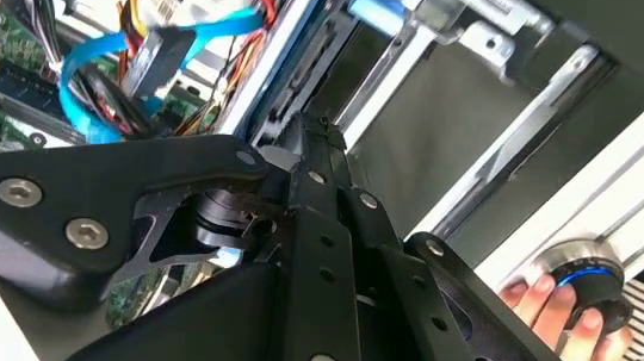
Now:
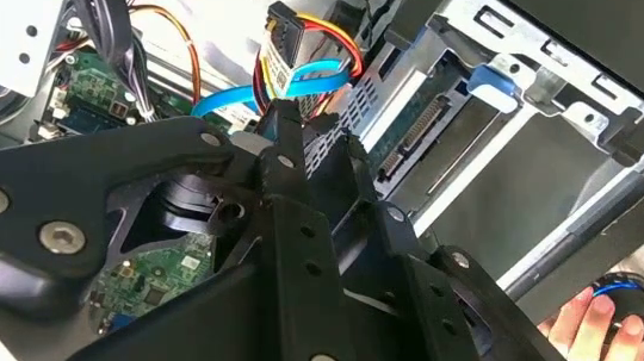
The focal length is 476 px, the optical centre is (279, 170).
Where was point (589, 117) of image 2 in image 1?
[491, 43]
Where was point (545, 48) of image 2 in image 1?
out of view
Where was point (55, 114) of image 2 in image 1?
out of view
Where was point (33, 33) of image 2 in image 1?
out of view
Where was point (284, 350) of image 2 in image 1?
on the gripper
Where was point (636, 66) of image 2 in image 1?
out of view
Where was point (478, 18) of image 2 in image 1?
out of view
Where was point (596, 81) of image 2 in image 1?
out of view
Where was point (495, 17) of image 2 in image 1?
out of view
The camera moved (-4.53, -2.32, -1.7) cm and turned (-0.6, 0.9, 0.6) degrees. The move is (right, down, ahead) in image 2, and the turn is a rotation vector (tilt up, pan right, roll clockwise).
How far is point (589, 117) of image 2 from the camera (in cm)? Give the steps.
Same point in image 1: (491, 43)
Lens distortion: small
Without the rotation = (491, 43) rotated by (0.6, -0.9, -0.6) degrees = (481, 36)
Parallax in x = 481 - 589 = -108 px
Pixels from centre = 481 - 279 = 202 px
Depth = (focal length * move right - pixels from centre * move ahead) / parallax = (476 * (-4.53) - 202 * (-1.7)) / (-108) = (-2156.28 - (-343.4)) / (-108) = -1812.88 / (-108) = 16.8 cm
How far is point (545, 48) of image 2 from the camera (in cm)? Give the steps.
Same point in image 1: out of view, so can't triangulate
Estimated depth: about 14.1 cm
